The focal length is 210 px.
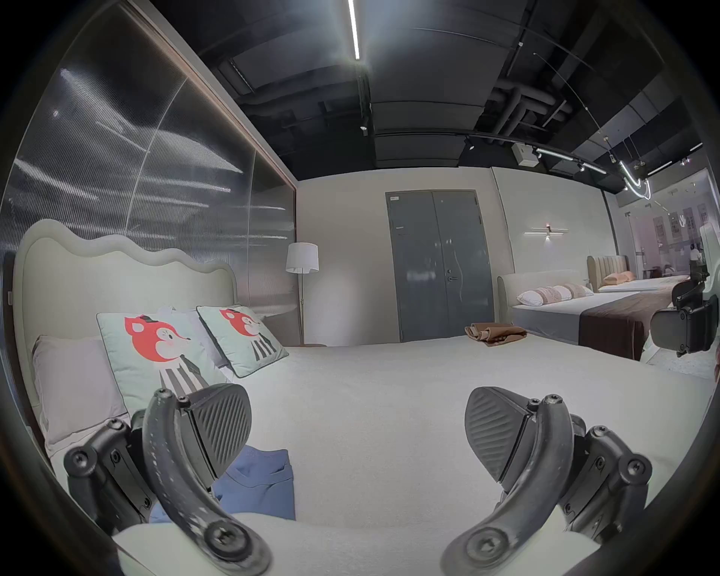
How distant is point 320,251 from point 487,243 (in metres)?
2.505

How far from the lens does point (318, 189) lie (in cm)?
309.7

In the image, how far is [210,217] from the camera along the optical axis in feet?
4.252

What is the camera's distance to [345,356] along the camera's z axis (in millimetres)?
1093

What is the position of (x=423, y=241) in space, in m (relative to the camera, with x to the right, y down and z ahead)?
(0.900, -0.652, 2.909)

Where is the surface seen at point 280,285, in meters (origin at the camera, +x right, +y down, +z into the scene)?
(-0.966, -0.028, 2.467)

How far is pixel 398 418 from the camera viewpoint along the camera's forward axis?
0.449 m

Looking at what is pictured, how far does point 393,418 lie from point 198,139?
6.693ft

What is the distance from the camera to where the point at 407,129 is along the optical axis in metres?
2.129

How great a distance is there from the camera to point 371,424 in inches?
17.25

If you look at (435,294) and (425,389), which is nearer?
(425,389)

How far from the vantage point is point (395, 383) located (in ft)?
2.223

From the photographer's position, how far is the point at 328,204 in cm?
306.3

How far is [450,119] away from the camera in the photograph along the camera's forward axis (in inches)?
73.94

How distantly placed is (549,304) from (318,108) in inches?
166.33

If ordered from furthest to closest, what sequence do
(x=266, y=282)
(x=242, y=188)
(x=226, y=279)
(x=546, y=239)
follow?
(x=546, y=239) > (x=266, y=282) > (x=242, y=188) > (x=226, y=279)

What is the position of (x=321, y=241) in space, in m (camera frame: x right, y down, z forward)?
(-0.574, -0.668, 3.033)

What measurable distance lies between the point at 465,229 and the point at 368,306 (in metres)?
1.828

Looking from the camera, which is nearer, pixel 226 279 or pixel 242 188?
pixel 226 279

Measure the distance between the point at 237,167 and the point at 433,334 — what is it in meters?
3.114

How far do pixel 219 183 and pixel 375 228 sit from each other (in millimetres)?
2109

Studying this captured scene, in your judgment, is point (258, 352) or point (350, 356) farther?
point (350, 356)

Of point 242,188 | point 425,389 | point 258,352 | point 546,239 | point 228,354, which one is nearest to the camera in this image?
point 425,389
